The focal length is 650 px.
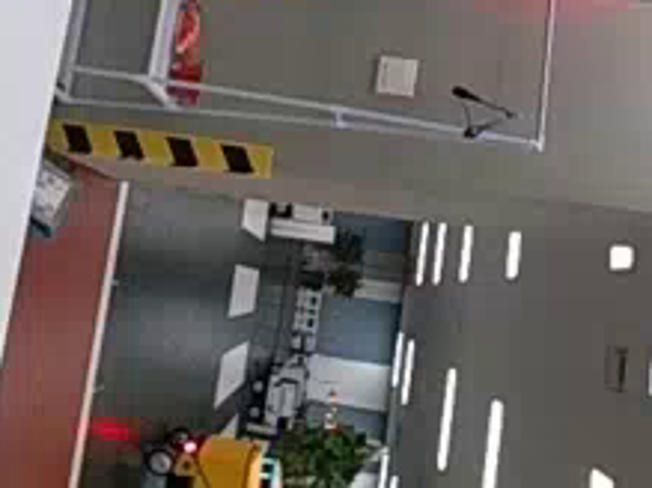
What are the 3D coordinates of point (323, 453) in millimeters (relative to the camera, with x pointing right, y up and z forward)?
(-80, -2913, 9252)

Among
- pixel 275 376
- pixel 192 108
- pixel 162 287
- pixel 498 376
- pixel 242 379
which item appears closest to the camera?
pixel 192 108

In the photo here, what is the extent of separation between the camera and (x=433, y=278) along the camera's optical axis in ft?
37.551

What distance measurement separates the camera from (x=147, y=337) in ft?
12.890

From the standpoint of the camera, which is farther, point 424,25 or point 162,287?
point 162,287

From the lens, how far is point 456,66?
81.95 inches

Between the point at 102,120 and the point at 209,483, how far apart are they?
2840 millimetres

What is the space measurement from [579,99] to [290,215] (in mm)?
7406

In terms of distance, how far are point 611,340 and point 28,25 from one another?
4.121m

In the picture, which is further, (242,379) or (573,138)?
(242,379)

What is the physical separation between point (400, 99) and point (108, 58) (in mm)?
994

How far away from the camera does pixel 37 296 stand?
94.01 inches

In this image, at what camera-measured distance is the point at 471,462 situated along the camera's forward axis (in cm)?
702.7

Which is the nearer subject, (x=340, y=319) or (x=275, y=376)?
(x=275, y=376)

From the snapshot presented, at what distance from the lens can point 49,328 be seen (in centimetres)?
253.8

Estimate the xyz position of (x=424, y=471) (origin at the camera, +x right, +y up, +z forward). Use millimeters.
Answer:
(1326, -3171, 9467)

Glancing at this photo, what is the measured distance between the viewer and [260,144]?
208.2 centimetres

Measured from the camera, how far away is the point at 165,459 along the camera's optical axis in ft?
13.511

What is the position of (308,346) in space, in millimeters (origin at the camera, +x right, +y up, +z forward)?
(-456, -2286, 14734)

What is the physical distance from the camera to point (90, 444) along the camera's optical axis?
3.201 metres

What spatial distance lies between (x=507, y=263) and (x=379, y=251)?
323.29 inches

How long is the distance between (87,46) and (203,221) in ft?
9.389

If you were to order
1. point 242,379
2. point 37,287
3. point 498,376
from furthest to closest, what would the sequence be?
1. point 242,379
2. point 498,376
3. point 37,287
